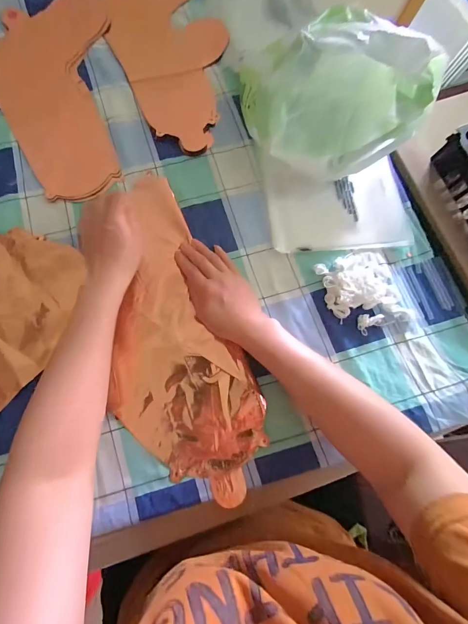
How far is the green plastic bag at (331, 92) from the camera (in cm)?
41.5
